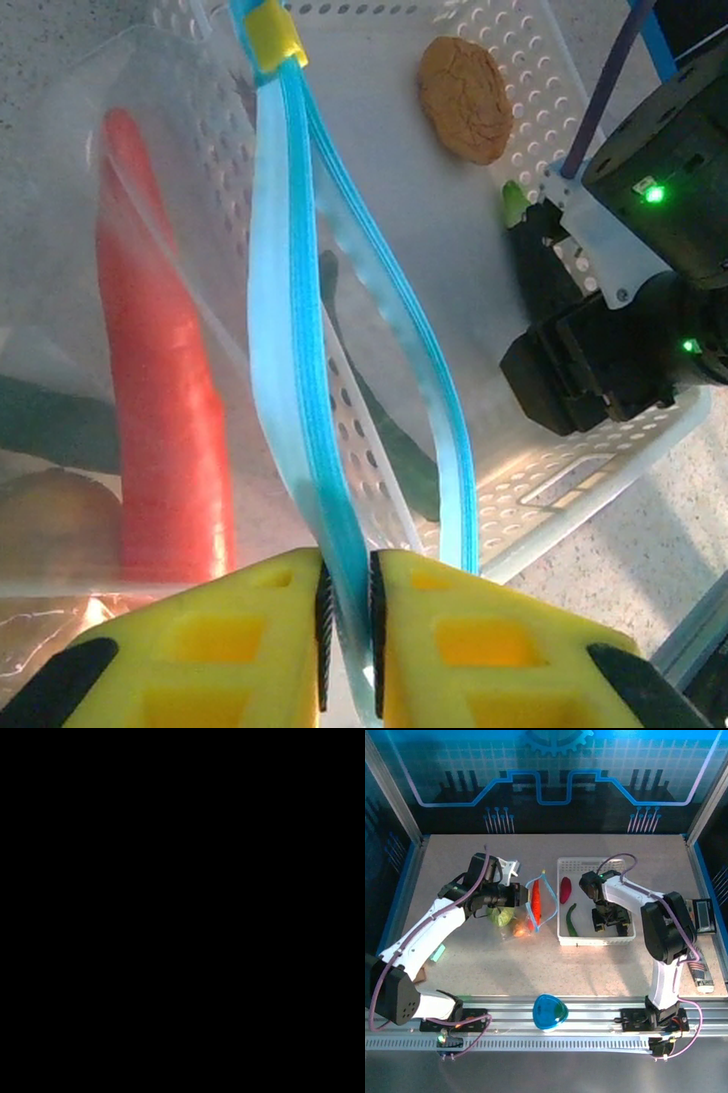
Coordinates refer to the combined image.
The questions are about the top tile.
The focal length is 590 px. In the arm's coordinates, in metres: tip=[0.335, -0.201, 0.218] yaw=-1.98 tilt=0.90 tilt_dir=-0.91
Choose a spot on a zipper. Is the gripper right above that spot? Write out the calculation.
Zipper: pixel (290, 303)
Where the gripper would land: (350, 580)
Error right in the picture: about -0.017 m
Error up in the picture: about 0.041 m
Picture right, in the arm's axes = (cos(yaw), sin(yaw)) = (cos(-1.98), sin(-1.98)) = (-0.398, -0.917)
Picture up, in the arm's axes = (-sin(yaw), cos(yaw)) = (0.917, -0.398)
Move = error right * picture right + error up * picture up = -0.017 * (-0.398, -0.917) + 0.041 * (0.917, -0.398) = (0.044, -0.001) m
New position = tip + move = (0.335, -0.201) + (0.044, -0.001) = (0.379, -0.202) m
Length of the move = sqrt(0.044^2 + (-0.001)^2) = 0.044 m
Lined up (within 0.02 m)? 0.044 >= 0.02, so no
